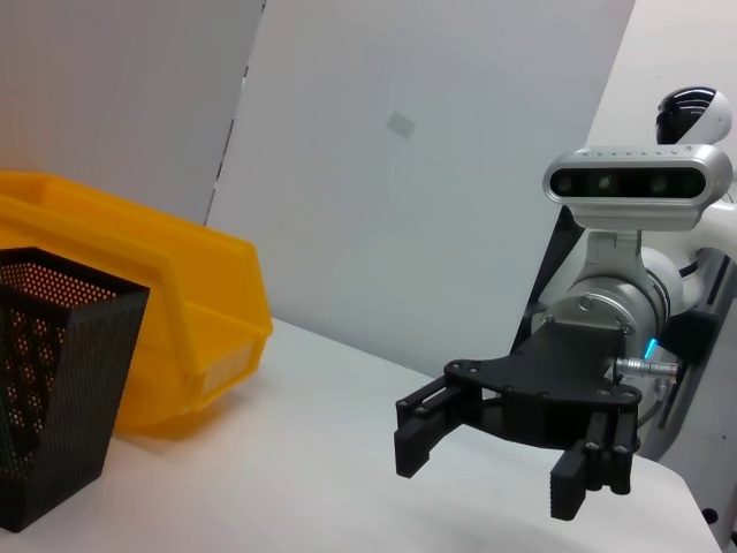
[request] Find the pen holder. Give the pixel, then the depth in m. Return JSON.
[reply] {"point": [52, 403], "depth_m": 0.31}
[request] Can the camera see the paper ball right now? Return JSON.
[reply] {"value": false}
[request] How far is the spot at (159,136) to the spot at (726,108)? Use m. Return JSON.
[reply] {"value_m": 1.71}
